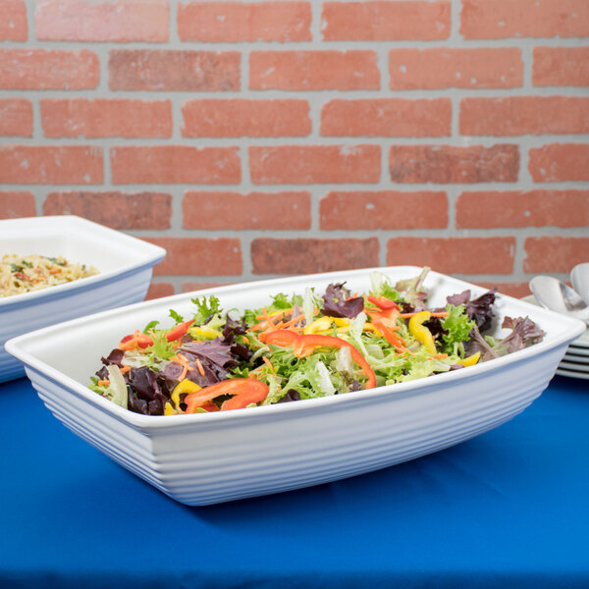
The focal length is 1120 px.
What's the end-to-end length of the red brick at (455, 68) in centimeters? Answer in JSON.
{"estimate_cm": 20.4}

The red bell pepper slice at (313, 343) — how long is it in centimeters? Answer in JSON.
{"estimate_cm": 9.3}

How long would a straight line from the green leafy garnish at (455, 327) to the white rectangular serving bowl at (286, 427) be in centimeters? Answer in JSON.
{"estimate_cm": 24.6}

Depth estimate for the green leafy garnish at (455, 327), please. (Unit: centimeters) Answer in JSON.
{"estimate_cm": 99.1}

